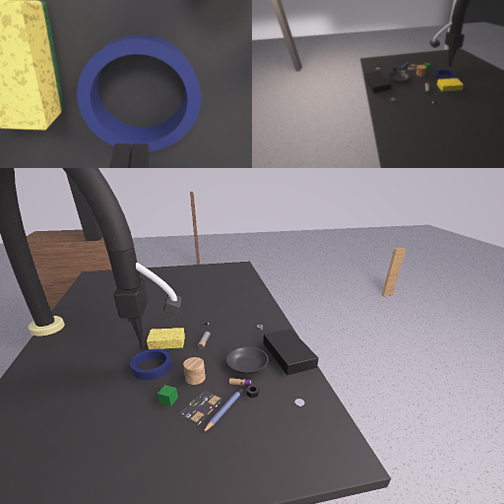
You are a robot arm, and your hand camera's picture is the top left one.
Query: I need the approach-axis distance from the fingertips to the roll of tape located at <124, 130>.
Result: I'd say 55 mm.
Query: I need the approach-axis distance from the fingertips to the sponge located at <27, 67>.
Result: I'd say 32 mm.
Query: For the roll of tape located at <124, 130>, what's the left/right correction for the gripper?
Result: Around 12 mm to the left.
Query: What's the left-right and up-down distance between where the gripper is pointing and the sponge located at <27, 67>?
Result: Just 71 mm to the left and 43 mm up.
